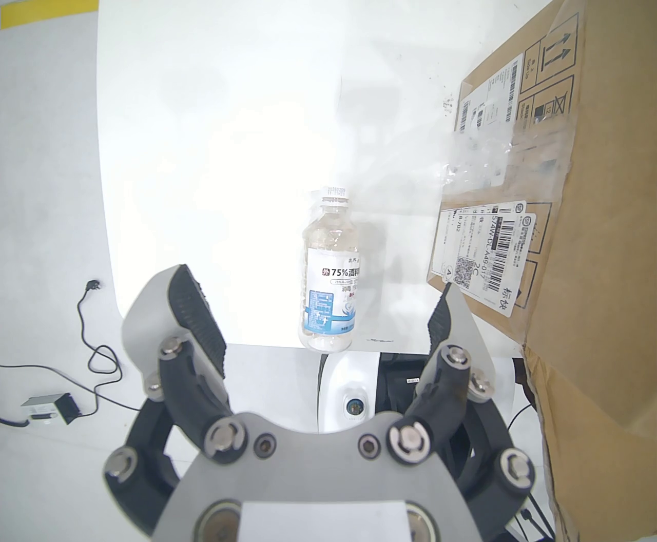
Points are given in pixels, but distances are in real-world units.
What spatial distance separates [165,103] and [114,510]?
208.5 cm

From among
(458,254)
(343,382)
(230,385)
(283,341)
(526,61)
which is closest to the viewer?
(526,61)

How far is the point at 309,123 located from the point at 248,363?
98.8cm

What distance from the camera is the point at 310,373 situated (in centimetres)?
106.0

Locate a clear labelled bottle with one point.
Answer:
[331, 277]

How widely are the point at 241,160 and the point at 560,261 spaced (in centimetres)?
30.0

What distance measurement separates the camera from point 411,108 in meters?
0.267

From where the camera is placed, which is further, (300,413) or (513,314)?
(300,413)

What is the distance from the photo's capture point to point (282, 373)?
105.5 cm

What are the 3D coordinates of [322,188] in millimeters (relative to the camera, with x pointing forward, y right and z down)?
(288, 4, -102)

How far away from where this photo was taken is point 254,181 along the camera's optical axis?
28.6 centimetres

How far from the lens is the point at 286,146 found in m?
0.277

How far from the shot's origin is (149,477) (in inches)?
2.43

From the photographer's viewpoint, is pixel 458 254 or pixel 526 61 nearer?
pixel 526 61

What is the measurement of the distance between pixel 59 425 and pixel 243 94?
5.893 ft

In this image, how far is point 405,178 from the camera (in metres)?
0.286

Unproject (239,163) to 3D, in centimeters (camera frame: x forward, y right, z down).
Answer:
(28.1, -9.1, -12.9)

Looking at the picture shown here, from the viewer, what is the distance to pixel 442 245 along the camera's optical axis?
284mm
